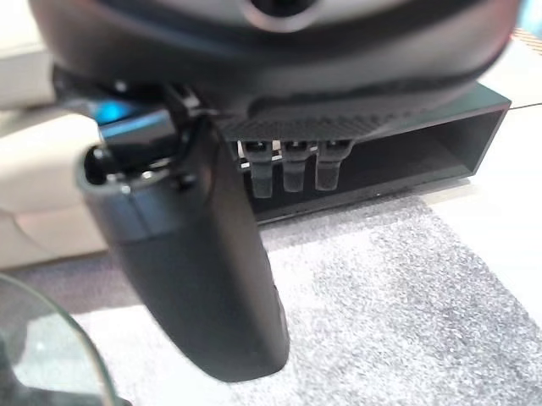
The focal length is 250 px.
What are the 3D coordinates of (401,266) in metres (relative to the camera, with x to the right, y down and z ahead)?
(0.270, 0.114, 0.524)

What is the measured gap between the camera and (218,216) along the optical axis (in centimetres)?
6.5

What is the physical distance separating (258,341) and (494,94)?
689mm

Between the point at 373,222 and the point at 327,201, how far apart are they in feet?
0.393

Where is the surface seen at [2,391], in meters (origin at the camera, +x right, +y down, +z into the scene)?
(-0.204, 0.138, 0.190)

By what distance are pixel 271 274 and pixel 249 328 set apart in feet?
0.065

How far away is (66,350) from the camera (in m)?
0.192

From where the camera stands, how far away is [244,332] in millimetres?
83

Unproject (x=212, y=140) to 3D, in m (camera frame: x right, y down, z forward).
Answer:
(-0.014, -0.018, 0.064)

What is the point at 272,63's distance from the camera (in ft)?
0.149

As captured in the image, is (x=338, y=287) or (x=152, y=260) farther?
(x=338, y=287)

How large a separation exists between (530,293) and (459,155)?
1.148 ft

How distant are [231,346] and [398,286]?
0.501 metres

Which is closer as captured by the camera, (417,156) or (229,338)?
(229,338)

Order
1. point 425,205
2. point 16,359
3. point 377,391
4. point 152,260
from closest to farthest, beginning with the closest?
point 152,260 → point 16,359 → point 377,391 → point 425,205

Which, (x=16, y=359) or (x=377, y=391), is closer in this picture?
(x=16, y=359)

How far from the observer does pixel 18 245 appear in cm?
57.6

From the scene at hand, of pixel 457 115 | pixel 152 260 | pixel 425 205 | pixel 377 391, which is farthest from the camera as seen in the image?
pixel 425 205

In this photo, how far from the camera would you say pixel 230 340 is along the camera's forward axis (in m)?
0.082

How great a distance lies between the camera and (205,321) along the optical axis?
7.6 cm

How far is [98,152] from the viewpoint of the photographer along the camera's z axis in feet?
0.200

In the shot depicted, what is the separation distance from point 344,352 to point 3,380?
429 mm

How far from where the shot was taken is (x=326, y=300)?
0.504 m
